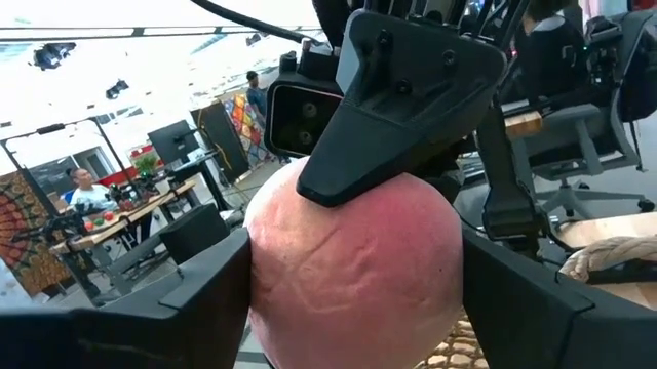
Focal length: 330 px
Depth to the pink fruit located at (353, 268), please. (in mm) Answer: From the viewpoint of this photo, the pink fruit located at (353, 268) is 85 mm away.
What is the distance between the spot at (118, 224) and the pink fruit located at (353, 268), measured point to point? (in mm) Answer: The spot at (118, 224) and the pink fruit located at (353, 268) sit about 3538 mm from each other.
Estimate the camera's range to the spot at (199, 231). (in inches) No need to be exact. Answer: From where the picture was taken, the spot at (199, 231) is about 133 in away.
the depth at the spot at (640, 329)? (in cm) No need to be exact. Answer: The distance from the camera to the spot at (640, 329) is 5 cm.
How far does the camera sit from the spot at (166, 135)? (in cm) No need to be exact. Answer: In this image, the depth of the spot at (166, 135) is roughly 409 cm.
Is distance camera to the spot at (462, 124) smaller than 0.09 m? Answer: No
